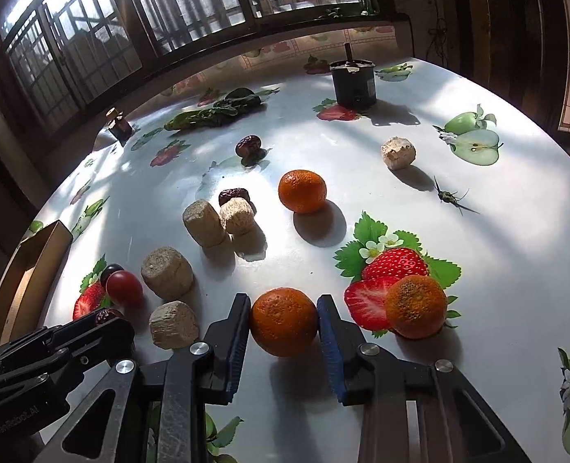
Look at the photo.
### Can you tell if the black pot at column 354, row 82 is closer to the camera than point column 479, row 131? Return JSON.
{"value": false}

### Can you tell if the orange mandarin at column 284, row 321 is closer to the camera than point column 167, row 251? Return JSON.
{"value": true}

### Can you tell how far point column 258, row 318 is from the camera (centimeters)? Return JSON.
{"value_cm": 10.7}

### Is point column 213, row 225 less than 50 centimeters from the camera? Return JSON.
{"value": true}

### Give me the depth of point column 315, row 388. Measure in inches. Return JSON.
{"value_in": 4.2}

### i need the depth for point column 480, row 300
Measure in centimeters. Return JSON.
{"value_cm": 10.8}

